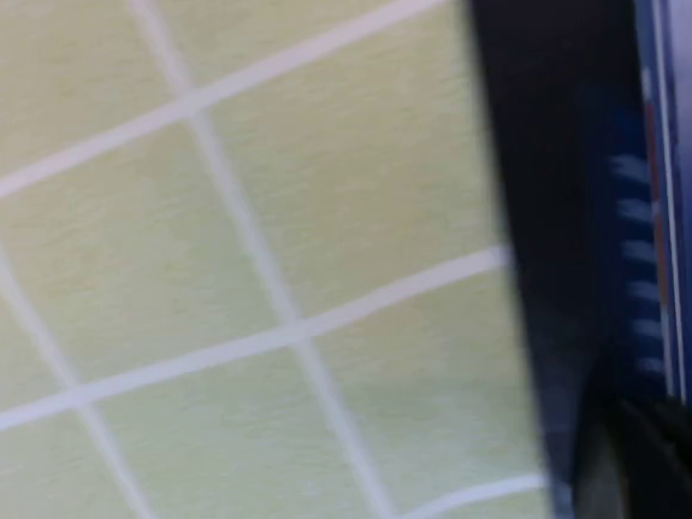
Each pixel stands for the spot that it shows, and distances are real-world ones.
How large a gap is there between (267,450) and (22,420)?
0.057 metres

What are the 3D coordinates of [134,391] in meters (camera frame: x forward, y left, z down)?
(0.155, 0.045, 0.028)

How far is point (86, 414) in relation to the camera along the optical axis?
6.30 inches

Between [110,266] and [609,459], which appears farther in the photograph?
[110,266]

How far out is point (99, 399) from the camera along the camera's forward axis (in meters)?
0.158

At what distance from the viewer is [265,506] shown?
0.514 feet

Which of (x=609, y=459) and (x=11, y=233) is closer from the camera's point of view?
(x=609, y=459)

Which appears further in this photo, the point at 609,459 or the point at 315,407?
the point at 315,407

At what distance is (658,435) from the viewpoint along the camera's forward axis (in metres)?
0.096

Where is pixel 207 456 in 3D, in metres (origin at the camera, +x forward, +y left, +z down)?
(0.157, 0.030, 0.043)

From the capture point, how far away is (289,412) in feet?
0.489

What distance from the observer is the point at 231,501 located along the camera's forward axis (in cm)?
15.8

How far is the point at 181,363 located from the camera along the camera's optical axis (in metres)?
0.151

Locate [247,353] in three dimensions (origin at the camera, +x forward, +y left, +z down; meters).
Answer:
(0.147, 0.020, 0.019)

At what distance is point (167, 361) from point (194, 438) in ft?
0.060

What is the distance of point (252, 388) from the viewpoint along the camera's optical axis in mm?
149

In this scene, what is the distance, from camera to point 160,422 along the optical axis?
0.157 meters

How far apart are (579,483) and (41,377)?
0.113m

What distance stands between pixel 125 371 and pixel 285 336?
3.7cm

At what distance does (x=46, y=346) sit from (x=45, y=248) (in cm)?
2.2
